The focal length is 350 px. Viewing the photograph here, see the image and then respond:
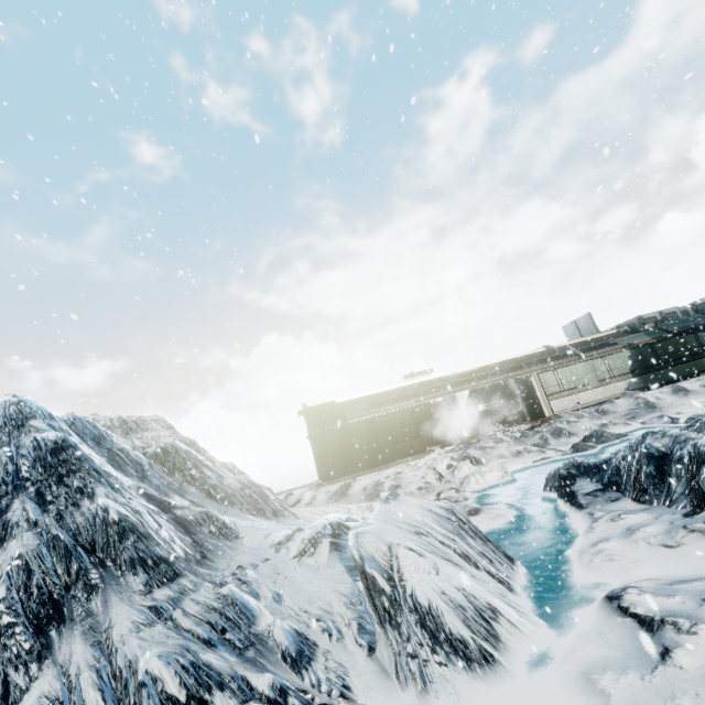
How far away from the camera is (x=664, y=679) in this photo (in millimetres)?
2848

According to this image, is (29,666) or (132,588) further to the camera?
(132,588)

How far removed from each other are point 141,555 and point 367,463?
15.3m

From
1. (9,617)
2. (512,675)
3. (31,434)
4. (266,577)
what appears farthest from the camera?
(31,434)

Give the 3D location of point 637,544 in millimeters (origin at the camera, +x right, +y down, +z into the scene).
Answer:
(4143, 2797, 5129)

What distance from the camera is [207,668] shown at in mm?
3570

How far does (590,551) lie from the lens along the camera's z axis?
5.37 metres

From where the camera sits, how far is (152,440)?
12.7 meters

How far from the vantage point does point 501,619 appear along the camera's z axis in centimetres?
406

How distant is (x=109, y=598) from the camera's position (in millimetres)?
4359

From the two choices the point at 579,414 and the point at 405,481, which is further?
the point at 579,414

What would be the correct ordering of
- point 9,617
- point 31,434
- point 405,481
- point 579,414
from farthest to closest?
point 579,414, point 405,481, point 31,434, point 9,617

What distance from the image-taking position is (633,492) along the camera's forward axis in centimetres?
704

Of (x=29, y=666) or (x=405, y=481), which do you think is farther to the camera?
(x=405, y=481)

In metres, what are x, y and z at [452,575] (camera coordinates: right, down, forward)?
(1.23, 2.76, 4.36)

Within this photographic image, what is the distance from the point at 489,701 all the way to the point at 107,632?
4146mm

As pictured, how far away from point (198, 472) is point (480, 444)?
1245 cm

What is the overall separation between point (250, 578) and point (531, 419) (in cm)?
2004

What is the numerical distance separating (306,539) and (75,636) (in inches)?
123

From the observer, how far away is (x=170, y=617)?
4160 millimetres

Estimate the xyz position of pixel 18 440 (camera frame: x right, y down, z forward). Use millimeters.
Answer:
(-6235, 1633, 6574)

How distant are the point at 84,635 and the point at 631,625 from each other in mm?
5921

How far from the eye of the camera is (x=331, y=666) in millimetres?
3973
